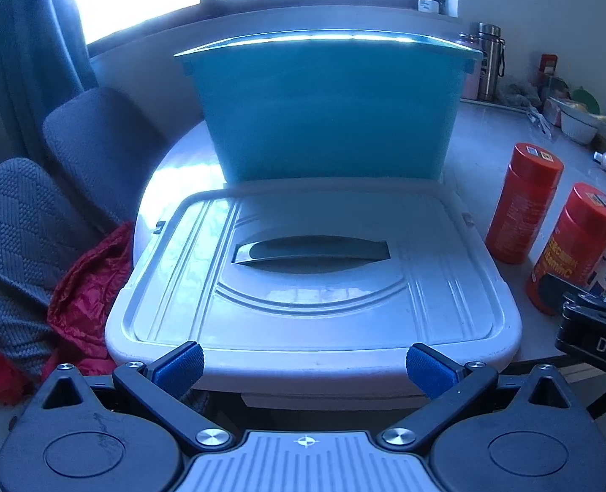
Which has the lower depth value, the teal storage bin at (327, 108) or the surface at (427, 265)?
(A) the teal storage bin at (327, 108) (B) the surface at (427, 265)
(B) the surface at (427, 265)
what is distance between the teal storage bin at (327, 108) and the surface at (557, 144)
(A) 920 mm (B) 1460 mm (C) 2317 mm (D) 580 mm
(D) 580 mm
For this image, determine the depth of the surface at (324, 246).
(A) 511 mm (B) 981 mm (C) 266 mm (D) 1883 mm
(C) 266 mm
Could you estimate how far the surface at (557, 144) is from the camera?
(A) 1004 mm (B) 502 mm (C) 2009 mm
(B) 502 mm
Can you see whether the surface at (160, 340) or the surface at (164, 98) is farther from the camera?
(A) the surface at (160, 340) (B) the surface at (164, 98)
(B) the surface at (164, 98)
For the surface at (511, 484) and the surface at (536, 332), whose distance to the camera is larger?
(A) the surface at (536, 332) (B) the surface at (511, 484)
(A) the surface at (536, 332)
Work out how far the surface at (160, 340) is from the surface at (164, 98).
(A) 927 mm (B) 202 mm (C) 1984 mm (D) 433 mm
(A) 927 mm
